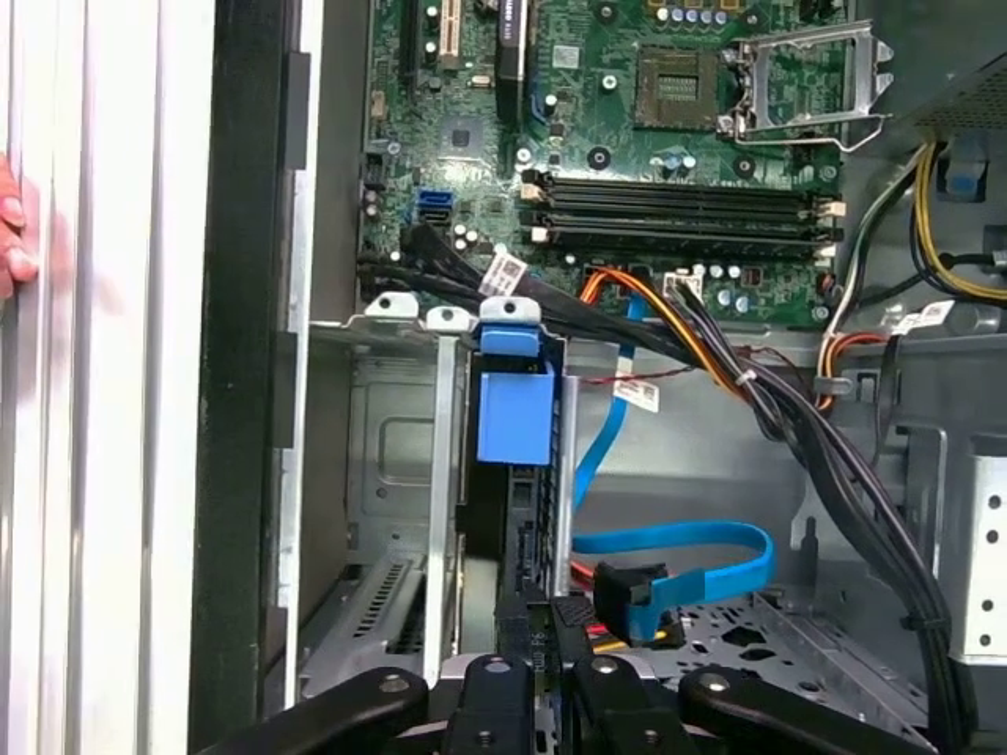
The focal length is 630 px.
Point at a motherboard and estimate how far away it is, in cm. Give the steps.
Position in the image: (554, 132)
Endpoints: (365, 154), (840, 164)
Size in pixels = sqrt((840 - 365)**2 + (164 - 154)**2) = 475 px
Actual size ~ 24.4 cm
Depth = focal length * actual size / size in pixels = 630 * 24.4 / 475 = 32.4 cm
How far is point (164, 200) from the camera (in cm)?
33.9
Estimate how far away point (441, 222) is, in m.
0.315
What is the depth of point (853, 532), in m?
0.218
